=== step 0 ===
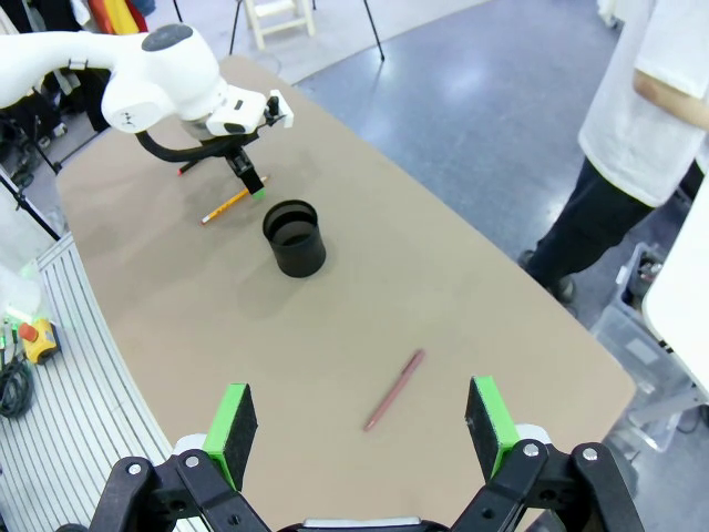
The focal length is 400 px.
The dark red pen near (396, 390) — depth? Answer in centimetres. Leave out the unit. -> 54.5
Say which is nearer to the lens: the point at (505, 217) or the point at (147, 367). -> point at (147, 367)
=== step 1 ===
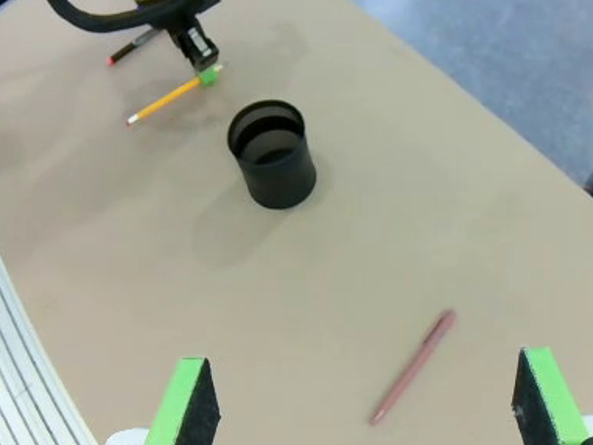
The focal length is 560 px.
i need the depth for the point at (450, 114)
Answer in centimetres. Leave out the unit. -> 66.5
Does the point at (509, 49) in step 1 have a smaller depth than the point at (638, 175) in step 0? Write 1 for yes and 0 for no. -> 0
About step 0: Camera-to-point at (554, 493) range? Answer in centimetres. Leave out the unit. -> 8.6
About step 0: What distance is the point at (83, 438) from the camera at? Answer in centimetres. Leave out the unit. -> 65.2
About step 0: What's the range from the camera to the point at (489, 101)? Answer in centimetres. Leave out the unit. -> 218.3
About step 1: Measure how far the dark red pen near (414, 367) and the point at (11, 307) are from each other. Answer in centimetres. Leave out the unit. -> 61.7
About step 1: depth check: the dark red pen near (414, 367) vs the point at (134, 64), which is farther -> point at (134, 64)
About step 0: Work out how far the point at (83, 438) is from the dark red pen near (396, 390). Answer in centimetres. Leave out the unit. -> 65.4
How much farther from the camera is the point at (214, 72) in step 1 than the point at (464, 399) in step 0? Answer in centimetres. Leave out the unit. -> 18.9
